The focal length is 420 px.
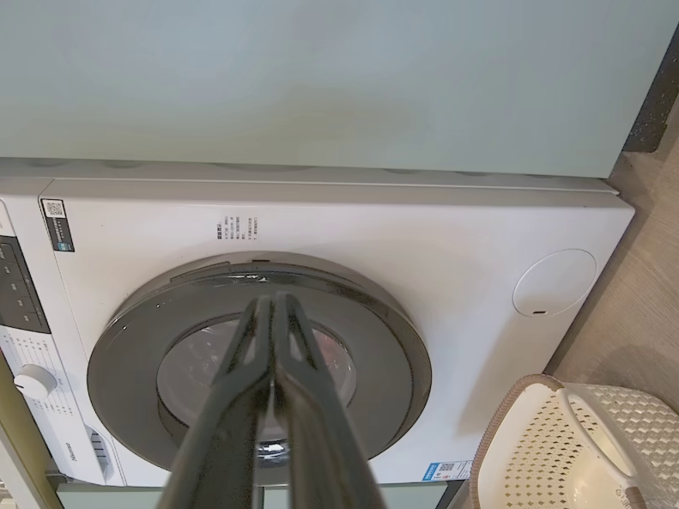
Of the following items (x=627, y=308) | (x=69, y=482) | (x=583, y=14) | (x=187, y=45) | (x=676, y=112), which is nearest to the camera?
(x=187, y=45)

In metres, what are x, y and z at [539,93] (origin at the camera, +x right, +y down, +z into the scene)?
(0.200, -0.164, 0.451)

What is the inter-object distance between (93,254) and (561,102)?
21.00 inches

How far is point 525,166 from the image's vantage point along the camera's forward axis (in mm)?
495

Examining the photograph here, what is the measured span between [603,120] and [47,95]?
22.51 inches

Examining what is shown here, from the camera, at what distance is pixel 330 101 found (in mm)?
409

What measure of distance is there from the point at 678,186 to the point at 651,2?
8.68 inches

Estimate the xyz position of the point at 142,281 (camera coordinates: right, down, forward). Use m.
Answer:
(-0.234, 0.033, 0.472)

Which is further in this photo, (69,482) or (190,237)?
(69,482)

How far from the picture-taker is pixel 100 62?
0.346m

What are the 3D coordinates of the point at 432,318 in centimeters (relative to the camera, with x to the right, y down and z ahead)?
(12.1, 8.6, 59.6)

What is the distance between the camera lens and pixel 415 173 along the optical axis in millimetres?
510

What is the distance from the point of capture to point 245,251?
47.6 centimetres

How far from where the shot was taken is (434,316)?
59.4 cm

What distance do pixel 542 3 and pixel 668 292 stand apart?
369 millimetres

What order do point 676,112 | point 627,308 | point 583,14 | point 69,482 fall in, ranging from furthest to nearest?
point 69,482 → point 627,308 → point 676,112 → point 583,14

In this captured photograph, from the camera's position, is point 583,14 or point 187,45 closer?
point 187,45

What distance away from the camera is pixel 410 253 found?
0.525 meters

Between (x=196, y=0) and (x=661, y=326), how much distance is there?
2.060 feet

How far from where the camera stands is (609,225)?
1.850 feet

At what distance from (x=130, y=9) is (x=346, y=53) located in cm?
19.7

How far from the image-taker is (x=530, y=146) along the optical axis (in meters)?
0.483

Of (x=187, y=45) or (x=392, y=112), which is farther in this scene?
(x=392, y=112)
